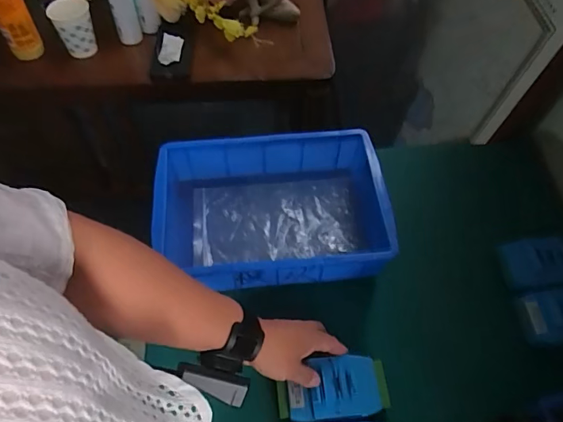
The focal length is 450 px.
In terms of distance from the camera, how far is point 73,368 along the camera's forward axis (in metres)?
0.22

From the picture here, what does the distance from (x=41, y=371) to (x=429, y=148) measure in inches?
27.47

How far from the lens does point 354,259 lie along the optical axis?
53.1cm

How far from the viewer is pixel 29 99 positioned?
0.90m

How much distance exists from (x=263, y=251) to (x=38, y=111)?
25.11 inches

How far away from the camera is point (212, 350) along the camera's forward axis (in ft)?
1.43

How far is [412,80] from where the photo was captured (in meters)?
1.33

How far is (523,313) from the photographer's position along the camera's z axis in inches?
22.87

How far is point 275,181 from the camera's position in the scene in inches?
26.31

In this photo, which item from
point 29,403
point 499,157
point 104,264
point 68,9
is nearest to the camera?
point 29,403

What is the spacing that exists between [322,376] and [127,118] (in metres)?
0.68

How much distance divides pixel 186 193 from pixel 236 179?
0.08 meters

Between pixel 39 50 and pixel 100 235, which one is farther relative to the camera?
pixel 39 50

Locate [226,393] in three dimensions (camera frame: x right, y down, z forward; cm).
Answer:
(-5.4, 17.8, 43.9)

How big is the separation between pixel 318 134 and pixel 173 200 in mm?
232

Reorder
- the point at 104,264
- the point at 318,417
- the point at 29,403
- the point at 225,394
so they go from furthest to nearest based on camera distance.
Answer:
the point at 318,417
the point at 225,394
the point at 104,264
the point at 29,403

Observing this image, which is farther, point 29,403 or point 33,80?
point 33,80

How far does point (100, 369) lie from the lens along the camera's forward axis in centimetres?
24.5

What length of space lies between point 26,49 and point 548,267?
0.96 metres

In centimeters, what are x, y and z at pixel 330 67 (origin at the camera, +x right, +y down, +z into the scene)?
(9.1, -26.8, 84.4)

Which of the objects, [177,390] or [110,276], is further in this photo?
[110,276]

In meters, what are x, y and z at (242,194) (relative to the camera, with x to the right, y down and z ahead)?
(-0.059, -0.024, 0.663)

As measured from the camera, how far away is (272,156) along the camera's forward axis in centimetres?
65.3
